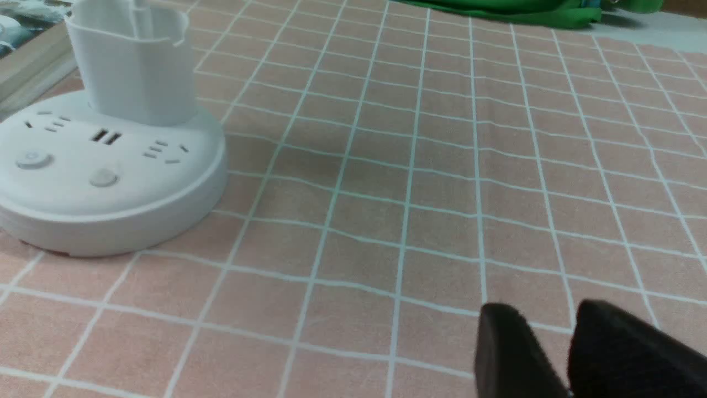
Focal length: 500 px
is the camera less than 24 inches away from the point at x=299, y=283
Yes.
is the point at x=19, y=77 more distant from the lens than the point at x=326, y=282
Yes.
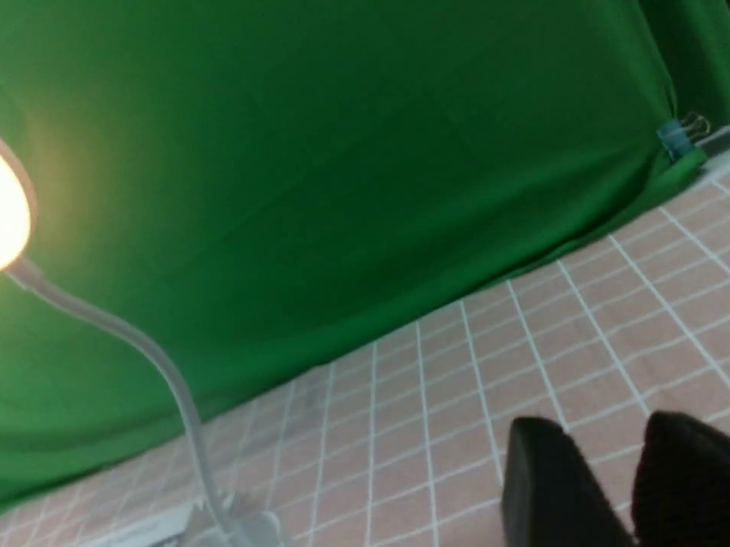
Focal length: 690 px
is the camera less than 35 inches away from the point at x=694, y=162
Yes.
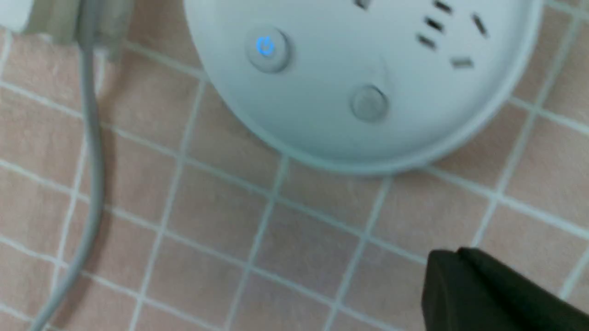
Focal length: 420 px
is the camera less than 4 inches away from the point at x=384, y=153
No.
